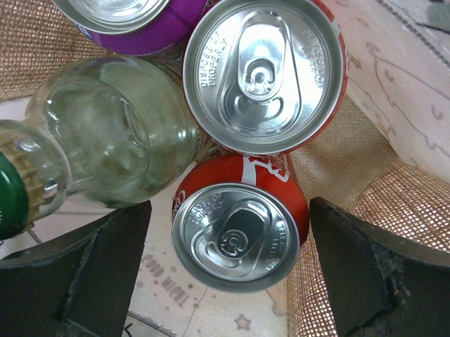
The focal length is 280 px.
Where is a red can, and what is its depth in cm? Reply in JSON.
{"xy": [269, 173], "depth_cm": 11.3}
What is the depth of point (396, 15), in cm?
7.3
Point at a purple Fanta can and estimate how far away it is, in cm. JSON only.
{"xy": [130, 27], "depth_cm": 9.6}
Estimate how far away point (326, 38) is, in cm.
8.6
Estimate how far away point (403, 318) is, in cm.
7.0
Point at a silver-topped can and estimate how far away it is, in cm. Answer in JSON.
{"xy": [264, 69], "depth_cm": 9.1}
